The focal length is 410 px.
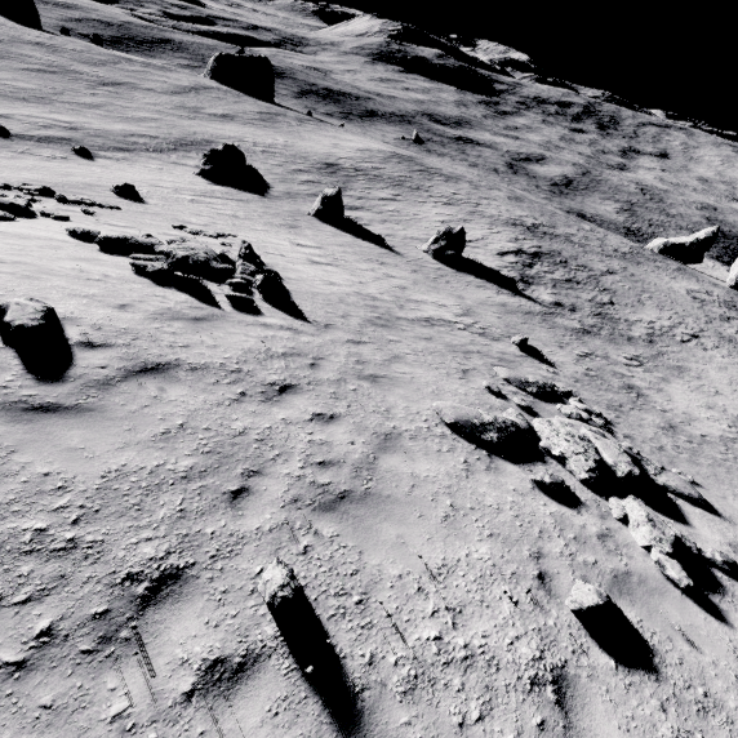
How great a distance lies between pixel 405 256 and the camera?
26212 mm

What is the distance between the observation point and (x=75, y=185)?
24.0 m

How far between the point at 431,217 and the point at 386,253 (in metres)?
13.6

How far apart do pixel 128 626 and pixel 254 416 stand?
344 cm

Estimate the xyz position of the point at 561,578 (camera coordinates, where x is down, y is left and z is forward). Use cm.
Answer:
(284, -262, 541)

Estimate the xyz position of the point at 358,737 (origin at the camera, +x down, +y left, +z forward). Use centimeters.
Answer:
(305, 9, 330)

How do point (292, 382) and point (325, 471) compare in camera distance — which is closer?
point (325, 471)

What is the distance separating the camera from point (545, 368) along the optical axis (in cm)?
1518

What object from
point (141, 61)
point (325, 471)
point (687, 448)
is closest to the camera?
point (325, 471)

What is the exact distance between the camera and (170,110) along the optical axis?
52361 millimetres

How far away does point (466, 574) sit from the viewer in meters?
5.05

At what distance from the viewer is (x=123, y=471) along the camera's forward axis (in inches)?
195

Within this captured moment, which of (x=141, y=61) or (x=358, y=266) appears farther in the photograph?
(x=141, y=61)

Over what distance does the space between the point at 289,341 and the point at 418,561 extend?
6.20 m

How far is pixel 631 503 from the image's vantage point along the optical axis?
7313 mm

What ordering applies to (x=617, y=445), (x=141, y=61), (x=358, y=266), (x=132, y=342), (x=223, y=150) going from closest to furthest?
(x=132, y=342), (x=617, y=445), (x=358, y=266), (x=223, y=150), (x=141, y=61)

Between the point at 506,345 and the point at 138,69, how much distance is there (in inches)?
3218

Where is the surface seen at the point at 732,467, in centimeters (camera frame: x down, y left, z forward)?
(299, -1098, 1208)

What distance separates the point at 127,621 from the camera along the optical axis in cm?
360

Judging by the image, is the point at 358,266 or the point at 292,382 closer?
the point at 292,382

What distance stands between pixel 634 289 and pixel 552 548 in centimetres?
3418

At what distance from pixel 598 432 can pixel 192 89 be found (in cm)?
7809

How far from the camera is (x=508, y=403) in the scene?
10.8m
